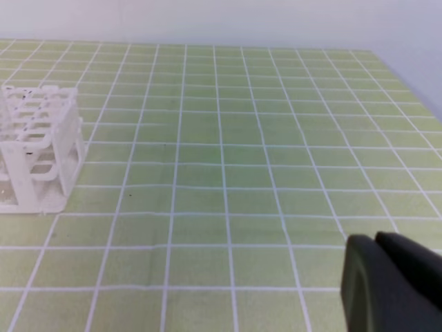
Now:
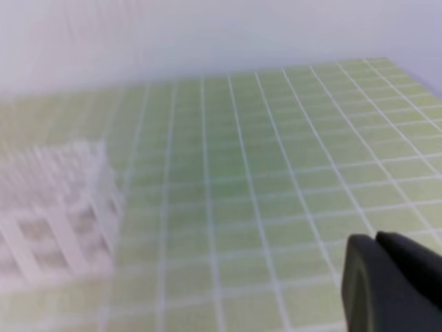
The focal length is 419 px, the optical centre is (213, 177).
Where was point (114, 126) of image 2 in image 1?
[88, 78]
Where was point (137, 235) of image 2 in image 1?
[97, 185]
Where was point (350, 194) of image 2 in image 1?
[318, 174]
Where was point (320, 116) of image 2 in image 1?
[300, 98]
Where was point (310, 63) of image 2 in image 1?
[297, 48]
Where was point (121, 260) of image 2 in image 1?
[76, 206]
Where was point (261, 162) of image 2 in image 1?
[235, 132]
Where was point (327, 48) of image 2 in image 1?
[316, 34]
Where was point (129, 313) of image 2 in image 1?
[77, 258]
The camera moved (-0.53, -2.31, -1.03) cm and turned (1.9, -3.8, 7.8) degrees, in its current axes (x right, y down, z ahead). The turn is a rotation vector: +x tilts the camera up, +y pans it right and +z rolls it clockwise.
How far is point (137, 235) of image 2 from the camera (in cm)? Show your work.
Same point in image 1: (97, 185)
Lens distortion: small
Without the rotation = (97, 185) rotated by (-1.9, 3.8, -7.8) degrees = (129, 212)
Disparity in y = 212 - 235 = -23 px
Pixels from centre = 212 - 177 = 35 px
Depth = (focal length · move down - pixels from centre · move ahead) / disparity = (419 · (-2.31) - 35 · (-1.03)) / (-23) = (-967.89 - (-36.05)) / (-23) = -931.84 / (-23) = 40.5 cm
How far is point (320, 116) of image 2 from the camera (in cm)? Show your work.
Same point in image 1: (300, 98)
Lens distortion: small
Without the rotation = (300, 98) rotated by (-1.9, 3.8, -7.8) degrees = (318, 98)
Disparity in y = 98 - 116 = -18 px
Pixels from centre = 98 - 177 = -79 px
Depth = (focal length · move down - pixels from centre · move ahead) / disparity = (419 · (-2.31) - (-79) · (-1.03)) / (-18) = (-967.89 - 81.37) / (-18) = -1049.26 / (-18) = 58.3 cm
